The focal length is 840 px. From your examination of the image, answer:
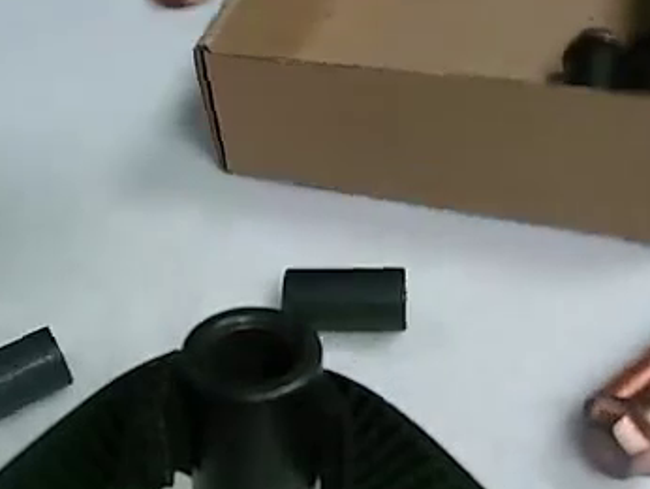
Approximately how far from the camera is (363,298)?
0.23 meters

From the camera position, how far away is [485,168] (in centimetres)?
25.6

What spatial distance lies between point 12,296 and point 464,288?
139mm

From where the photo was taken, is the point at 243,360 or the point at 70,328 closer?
the point at 243,360

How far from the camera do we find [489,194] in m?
0.26

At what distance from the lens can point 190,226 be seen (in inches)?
10.85

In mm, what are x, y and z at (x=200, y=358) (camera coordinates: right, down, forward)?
(-18, 16, 118)

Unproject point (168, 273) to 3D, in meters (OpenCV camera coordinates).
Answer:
(-0.049, 0.009, 0.262)

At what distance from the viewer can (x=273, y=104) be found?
0.872ft

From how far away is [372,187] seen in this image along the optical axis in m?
0.28

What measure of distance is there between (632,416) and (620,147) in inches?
2.98

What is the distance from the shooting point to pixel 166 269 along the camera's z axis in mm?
264

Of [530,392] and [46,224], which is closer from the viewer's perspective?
[530,392]

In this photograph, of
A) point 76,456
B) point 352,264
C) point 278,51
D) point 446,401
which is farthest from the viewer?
point 278,51

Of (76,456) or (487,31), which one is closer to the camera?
(76,456)

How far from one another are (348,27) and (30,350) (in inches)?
7.35

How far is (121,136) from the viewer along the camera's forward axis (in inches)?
12.25

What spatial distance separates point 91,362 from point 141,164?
0.280 feet

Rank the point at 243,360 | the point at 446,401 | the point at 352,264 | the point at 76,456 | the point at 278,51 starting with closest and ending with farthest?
the point at 76,456, the point at 243,360, the point at 446,401, the point at 352,264, the point at 278,51

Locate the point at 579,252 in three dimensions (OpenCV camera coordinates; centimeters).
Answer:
(7.5, 0.3, 25.6)

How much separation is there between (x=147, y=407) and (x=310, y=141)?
0.550 feet

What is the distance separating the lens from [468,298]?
0.25 meters
